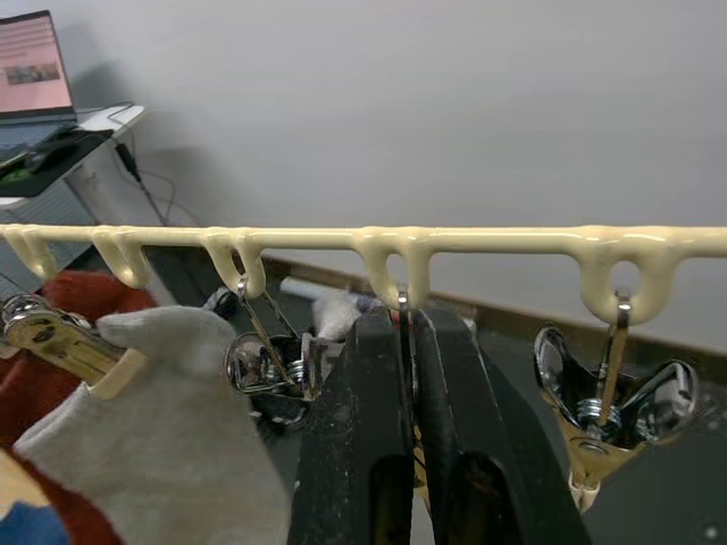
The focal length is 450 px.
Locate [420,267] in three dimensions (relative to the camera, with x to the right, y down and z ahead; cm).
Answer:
(1.3, -0.1, 10.4)

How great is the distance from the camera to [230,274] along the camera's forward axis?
0.413ft

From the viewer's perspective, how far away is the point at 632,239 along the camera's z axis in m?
0.087

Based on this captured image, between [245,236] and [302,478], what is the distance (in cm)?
7.2

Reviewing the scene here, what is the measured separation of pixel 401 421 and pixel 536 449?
1.9 cm

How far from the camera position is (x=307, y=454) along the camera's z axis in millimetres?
62

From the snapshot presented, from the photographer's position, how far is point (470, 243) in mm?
101

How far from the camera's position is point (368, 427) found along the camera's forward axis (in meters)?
0.063

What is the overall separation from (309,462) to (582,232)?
0.071 m

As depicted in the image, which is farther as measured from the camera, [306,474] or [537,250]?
[537,250]

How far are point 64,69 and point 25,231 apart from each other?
1129 millimetres

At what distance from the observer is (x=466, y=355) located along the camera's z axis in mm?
76

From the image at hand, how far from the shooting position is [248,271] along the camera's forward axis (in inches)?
4.81

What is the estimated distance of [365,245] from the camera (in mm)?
105

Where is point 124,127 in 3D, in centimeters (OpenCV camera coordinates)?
(-53.5, -32.0, 97.4)

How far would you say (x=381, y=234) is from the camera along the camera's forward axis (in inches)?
4.05

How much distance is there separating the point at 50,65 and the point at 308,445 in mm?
1279

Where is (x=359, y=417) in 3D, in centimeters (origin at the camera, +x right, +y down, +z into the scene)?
(-0.1, 2.1, 6.4)

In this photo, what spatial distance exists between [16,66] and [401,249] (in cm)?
133.5
